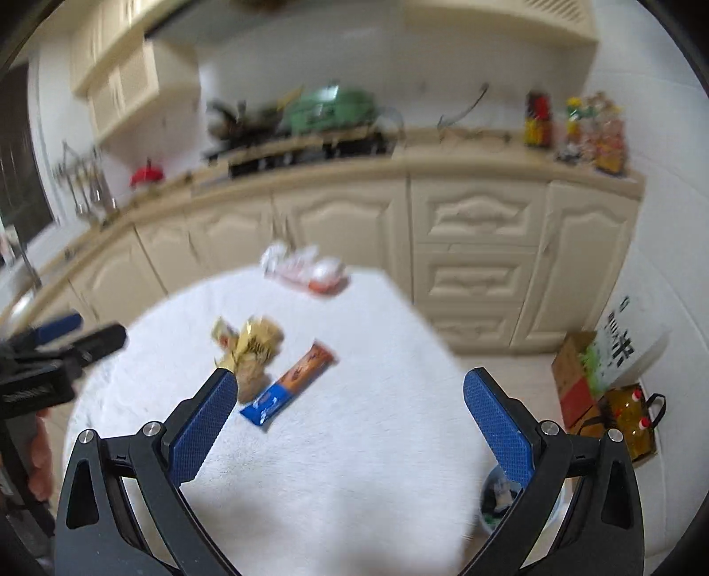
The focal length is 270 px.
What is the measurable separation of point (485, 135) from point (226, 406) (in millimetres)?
1240

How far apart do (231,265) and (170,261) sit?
1.152ft

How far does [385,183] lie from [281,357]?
54.0 centimetres

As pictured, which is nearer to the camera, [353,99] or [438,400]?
[438,400]

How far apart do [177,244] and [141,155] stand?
1.028 m

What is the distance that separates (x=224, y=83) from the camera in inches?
38.18

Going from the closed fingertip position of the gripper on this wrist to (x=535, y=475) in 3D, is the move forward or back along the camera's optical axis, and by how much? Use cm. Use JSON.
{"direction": "back", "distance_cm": 8.4}

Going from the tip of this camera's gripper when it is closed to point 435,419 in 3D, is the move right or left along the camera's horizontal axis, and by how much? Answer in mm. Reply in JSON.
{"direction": "right", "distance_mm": 69}

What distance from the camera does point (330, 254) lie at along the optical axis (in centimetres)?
83.8

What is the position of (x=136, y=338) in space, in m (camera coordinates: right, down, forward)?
(-0.351, 0.079, 0.349)

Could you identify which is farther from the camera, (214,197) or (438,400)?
(214,197)

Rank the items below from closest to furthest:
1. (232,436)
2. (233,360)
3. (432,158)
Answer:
(232,436) → (233,360) → (432,158)

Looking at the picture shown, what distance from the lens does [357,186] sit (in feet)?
2.235

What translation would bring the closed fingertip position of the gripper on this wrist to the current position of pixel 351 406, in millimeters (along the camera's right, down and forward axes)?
(2, 62, 91)

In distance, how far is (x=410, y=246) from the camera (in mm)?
761

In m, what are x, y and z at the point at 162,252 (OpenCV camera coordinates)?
(-0.812, -0.171, 0.994)

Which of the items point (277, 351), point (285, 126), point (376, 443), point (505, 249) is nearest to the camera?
point (376, 443)

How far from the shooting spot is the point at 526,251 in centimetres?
67.5

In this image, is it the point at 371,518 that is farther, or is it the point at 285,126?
the point at 285,126

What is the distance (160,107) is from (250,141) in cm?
90.6

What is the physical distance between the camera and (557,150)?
0.693 metres

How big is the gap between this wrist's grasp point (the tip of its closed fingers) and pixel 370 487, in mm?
110

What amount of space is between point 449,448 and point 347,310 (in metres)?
0.191

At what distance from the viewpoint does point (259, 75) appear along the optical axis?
0.942 metres

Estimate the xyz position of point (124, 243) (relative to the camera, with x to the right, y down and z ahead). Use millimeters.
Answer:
(-1003, -214, 909)

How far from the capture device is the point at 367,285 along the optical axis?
0.344m

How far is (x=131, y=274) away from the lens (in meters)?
0.971
